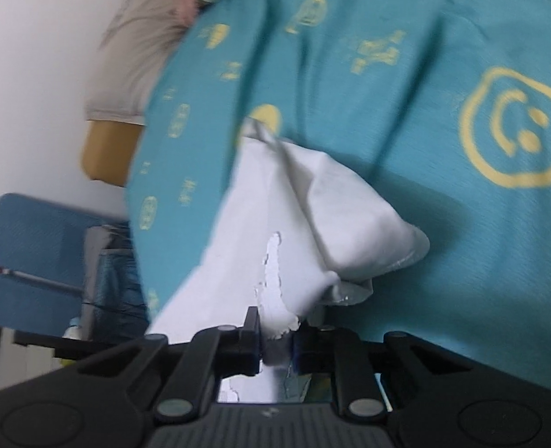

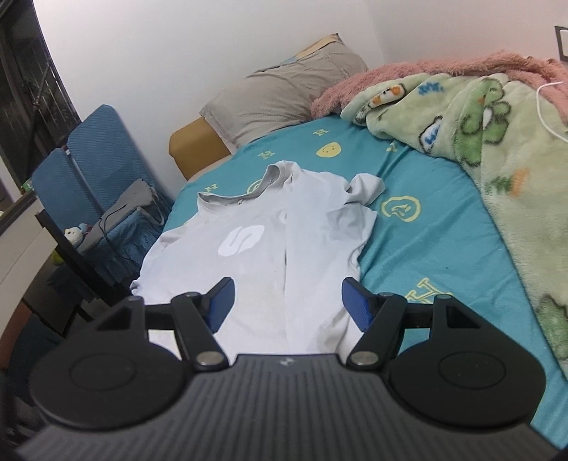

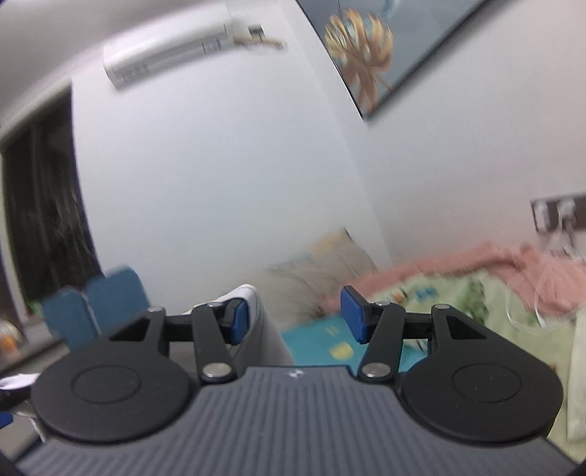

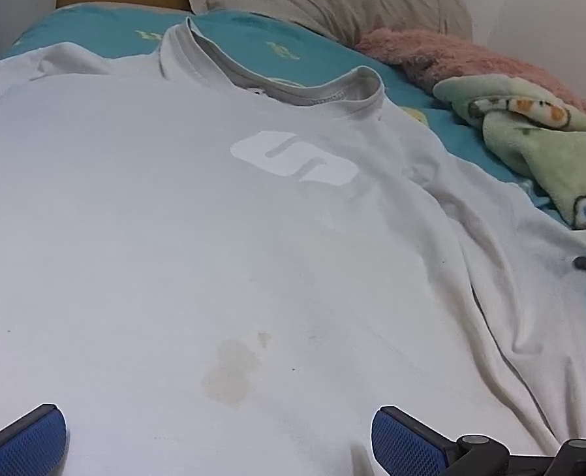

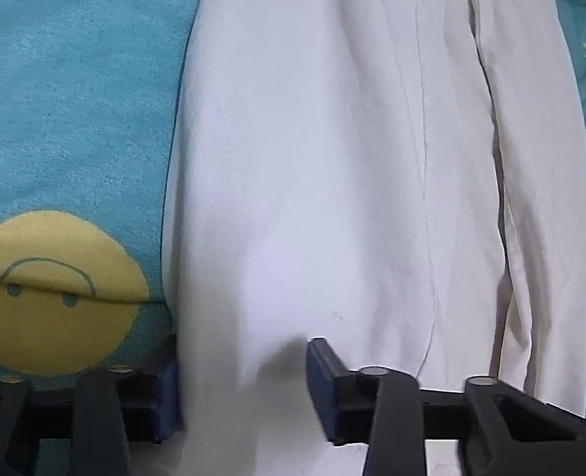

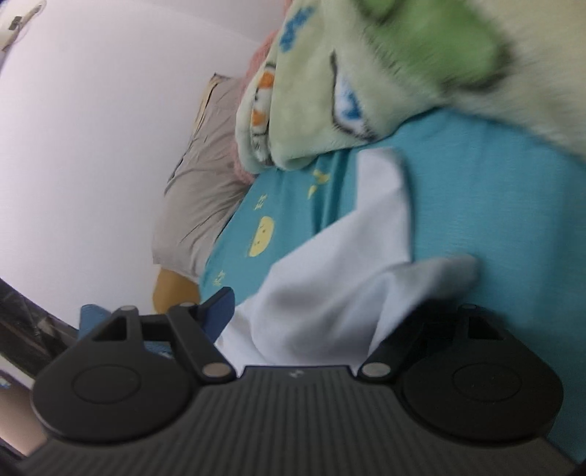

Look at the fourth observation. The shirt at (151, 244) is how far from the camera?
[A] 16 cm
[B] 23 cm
[B]
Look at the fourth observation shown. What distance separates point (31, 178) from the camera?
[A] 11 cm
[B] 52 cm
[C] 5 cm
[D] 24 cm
[D]
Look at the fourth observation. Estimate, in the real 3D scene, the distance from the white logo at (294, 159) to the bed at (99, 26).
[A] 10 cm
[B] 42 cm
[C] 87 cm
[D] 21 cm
[B]
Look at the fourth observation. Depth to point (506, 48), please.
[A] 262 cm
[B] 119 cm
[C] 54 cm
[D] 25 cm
[B]
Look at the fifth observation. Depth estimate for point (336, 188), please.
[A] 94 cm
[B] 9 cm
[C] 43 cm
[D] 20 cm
[D]
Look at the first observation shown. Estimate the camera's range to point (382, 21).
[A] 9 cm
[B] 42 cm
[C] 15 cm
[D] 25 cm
[D]
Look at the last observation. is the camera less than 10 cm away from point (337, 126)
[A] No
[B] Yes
[A]
